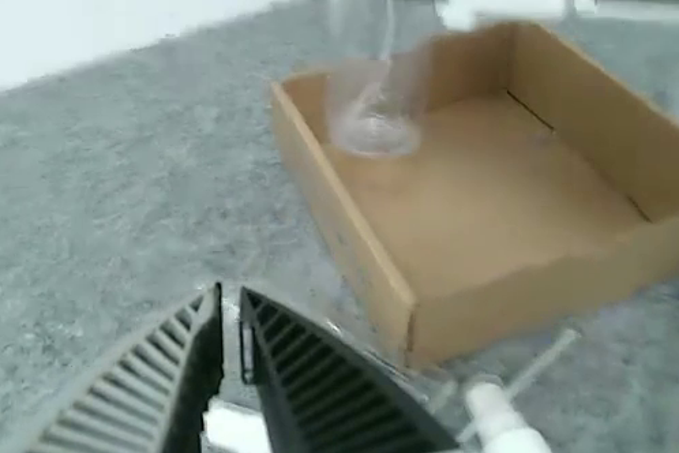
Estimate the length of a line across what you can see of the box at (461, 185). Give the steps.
Physical size ≈ 17.3 cm
Opposite edges: (322, 235), (664, 115)
Size in pixels = √((664 - 322)² + (235 - 115)²) = 362 px
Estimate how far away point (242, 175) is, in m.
0.359
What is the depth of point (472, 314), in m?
0.249
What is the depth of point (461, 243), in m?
0.320
